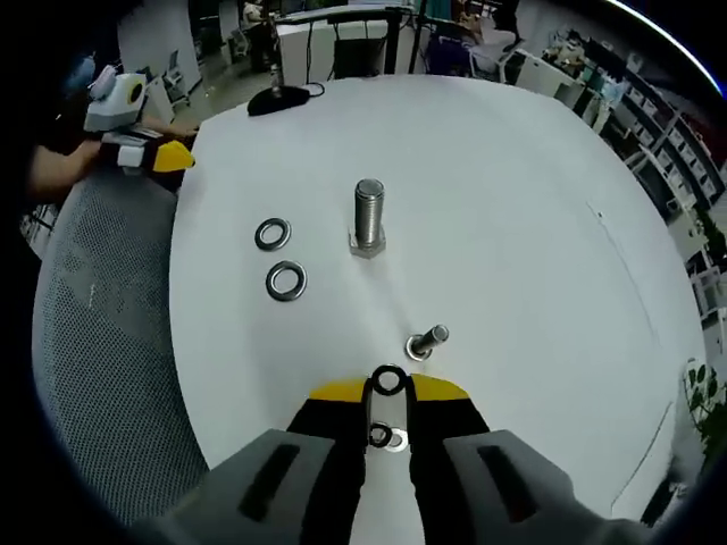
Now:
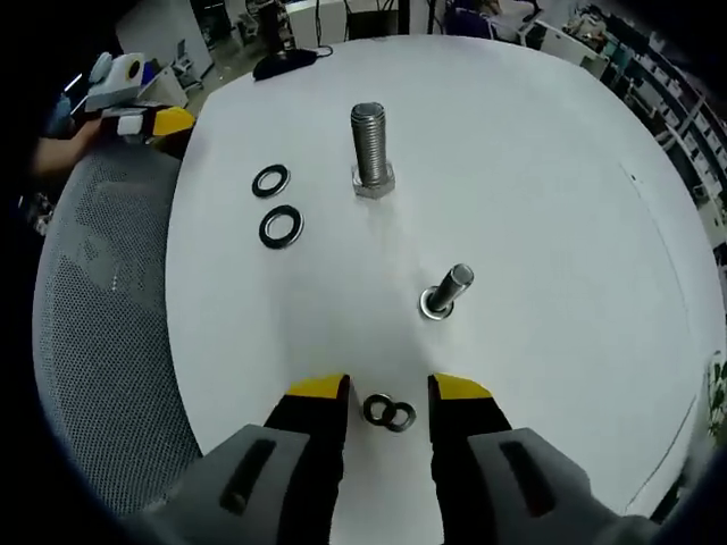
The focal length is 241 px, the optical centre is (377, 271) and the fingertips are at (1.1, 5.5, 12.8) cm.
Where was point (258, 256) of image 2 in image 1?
[266, 306]
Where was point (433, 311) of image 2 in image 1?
[416, 353]
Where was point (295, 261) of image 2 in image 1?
[300, 313]
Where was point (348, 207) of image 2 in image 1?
[344, 263]
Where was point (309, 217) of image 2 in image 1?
[311, 272]
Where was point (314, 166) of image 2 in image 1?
[312, 221]
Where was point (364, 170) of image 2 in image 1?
[360, 235]
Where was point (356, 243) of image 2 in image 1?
[353, 298]
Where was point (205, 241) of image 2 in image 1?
[210, 286]
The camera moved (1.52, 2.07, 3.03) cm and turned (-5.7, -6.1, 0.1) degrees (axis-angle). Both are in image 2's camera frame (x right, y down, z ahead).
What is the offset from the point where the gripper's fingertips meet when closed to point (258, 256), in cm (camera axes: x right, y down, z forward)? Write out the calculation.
Match in image 1: (266, 306)
Lens distortion: small
With the camera's turn undone = (266, 306) rotated by (5.7, 6.1, -0.1) degrees = (297, 281)
Parallax in x = 297 − 258 = 39 px
Pixels from centre = 297 − 377 = -80 px
Depth = (focal length × move right − pixels from centre × move ahead) / parallax = (241 × 1.52 − (-80) × 3.03) / 39 = (366.32 − (-242.4)) / 39 = 608.72 / 39 = 15.6 cm
Right of the camera ≈ -8.5 cm
Down from the camera ≈ -1.1 cm
From the fingertips = (right, down, depth) − fingertips = (-8.5, -1.1, 15.6) − (1.1, 5.5, 12.8) = (-9.6, -6.6, 2.8) cm
Is that point where the fingertips would close? no
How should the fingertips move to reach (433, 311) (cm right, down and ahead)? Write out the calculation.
Match in image 1: (416, 353)
Lens distortion: too large to triangulate
Estimated depth ≈ 13.4 cm
Right of the camera = (x − centre x) × depth / focal length = (433 − 377) × 13.4 / 241 = 3.1 cm
Down from the camera = (y − centre y) × depth / focal length = (311 − 271) × 13.4 / 241 = 2.2 cm
From the fingertips = (right, down, depth) − fingertips = (3.1, 2.2, 13.4) − (1.1, 5.5, 12.8) = (2.0, -3.3, 0.6) cm
Is that point where the fingertips would close? no
